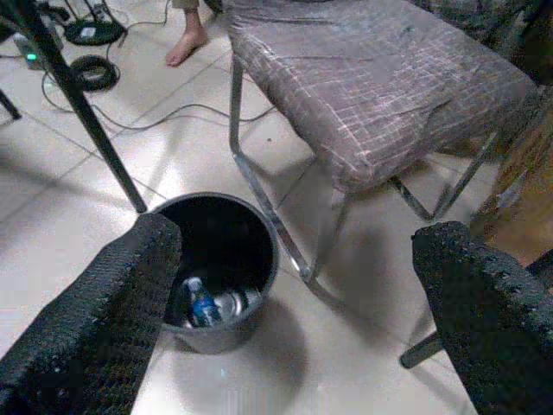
In the real scene, the point at (82, 279) and the point at (232, 102) are separated by 78 centimetres, point to point.
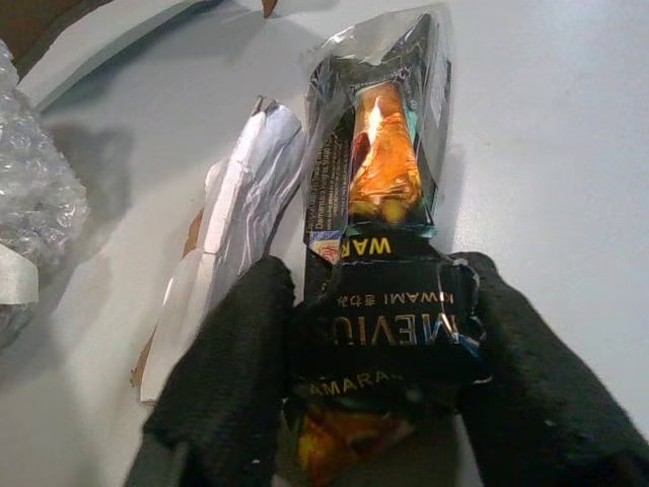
In the real scene, the point at (81, 132) and the point at (24, 238) are separated by 9 centimetres, point to point.
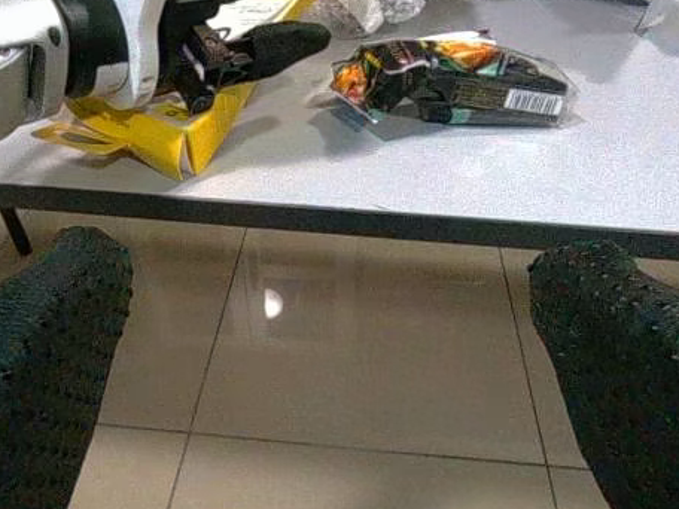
In the real scene, the point at (307, 471) and the point at (440, 85) are separated by 70 centimetres, point to point.
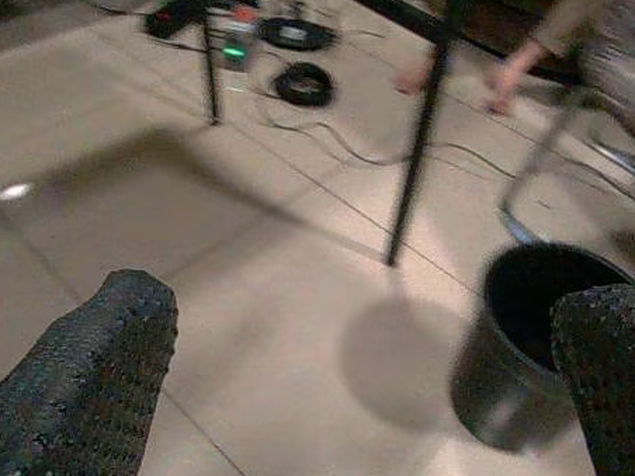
In the real scene, the point at (447, 426) and the point at (10, 393) are separated by 87 centimetres, point to point.
